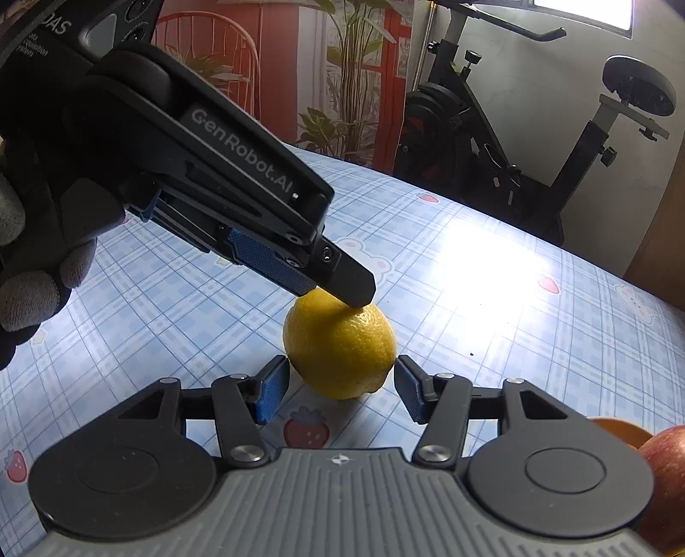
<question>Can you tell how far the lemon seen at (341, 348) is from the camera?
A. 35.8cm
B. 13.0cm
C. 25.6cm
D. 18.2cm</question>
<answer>B.</answer>
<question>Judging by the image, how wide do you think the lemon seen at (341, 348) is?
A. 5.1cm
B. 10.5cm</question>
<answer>A.</answer>
